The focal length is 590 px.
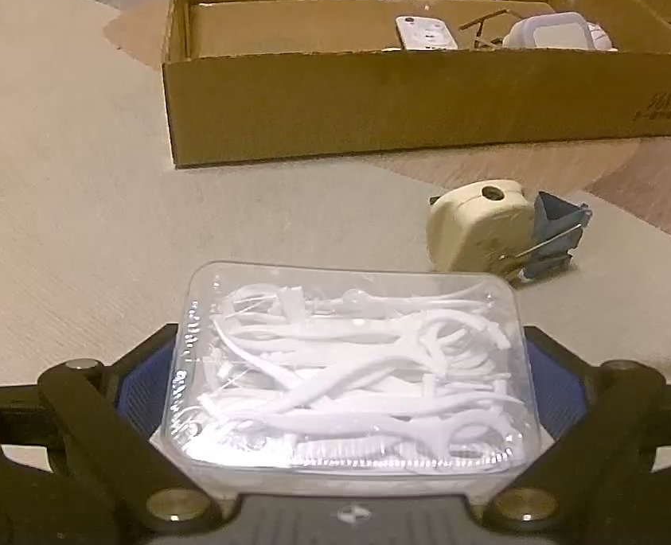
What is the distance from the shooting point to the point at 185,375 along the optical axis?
0.128 m

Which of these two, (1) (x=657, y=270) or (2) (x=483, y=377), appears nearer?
(2) (x=483, y=377)

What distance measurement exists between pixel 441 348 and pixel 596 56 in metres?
0.247

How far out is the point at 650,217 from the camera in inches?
12.06

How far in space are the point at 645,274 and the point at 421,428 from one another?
0.213m

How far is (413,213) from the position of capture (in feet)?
0.976

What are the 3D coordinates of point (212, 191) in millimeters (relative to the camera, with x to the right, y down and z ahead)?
(-63, -41, 300)

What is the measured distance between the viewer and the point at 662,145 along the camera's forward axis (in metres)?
0.354

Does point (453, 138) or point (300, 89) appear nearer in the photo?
point (300, 89)

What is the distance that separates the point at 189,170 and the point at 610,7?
349 mm

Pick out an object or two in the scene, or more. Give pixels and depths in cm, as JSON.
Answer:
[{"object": "blue binder clip", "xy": [556, 235], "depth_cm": 25.2}, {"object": "open cardboard tray", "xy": [433, 108], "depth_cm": 30.8}, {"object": "white remote", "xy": [425, 34], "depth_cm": 39.7}, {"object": "cream tape measure", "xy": [481, 227], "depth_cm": 23.3}, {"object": "lidded container", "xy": [552, 33], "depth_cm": 33.0}]

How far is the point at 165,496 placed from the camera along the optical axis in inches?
2.58

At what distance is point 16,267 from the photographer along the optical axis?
257mm

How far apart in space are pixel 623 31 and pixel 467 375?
1.271 ft

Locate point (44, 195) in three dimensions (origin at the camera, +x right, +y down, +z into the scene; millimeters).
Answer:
(-156, -37, 290)

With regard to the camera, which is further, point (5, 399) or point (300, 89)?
point (300, 89)

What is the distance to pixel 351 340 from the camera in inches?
5.31

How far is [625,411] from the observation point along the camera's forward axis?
0.269 ft
